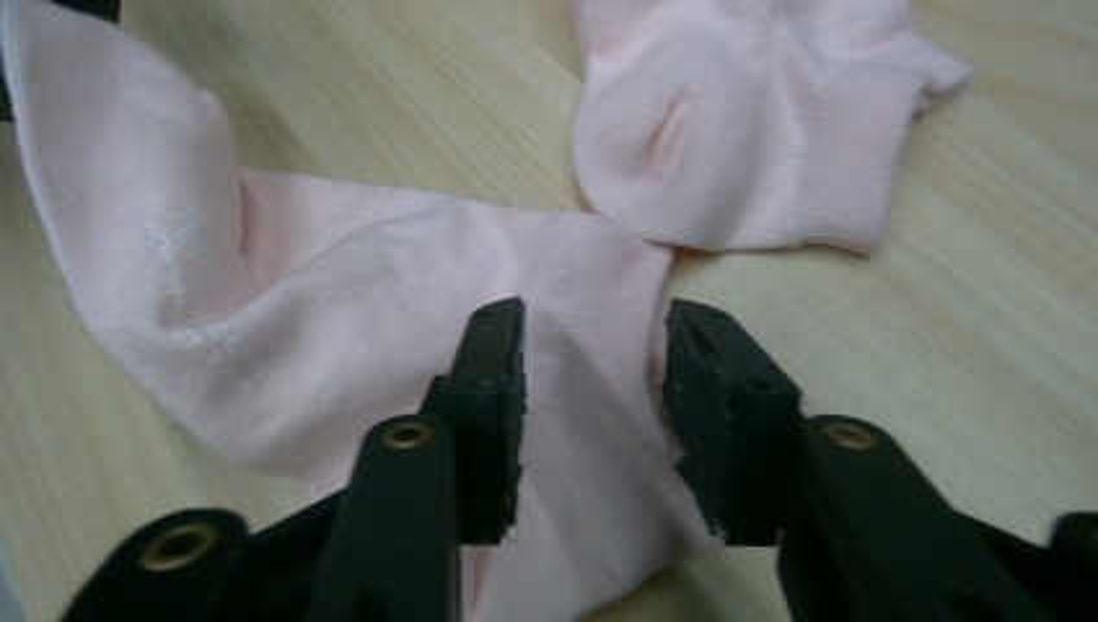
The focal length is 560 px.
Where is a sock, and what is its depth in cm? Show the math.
Position in the image: (752, 102)
Edge pixels: (576, 126), (907, 126)
Size in pixels = 907 − 576 = 331 px
Actual size ≈ 7.0 cm
Depth = focal length × actual size ÷ size in pixels = 560 × 7.0 ÷ 331 = 11.8 cm
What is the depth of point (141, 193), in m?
0.09
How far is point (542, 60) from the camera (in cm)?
15.4
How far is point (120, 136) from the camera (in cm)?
9.5
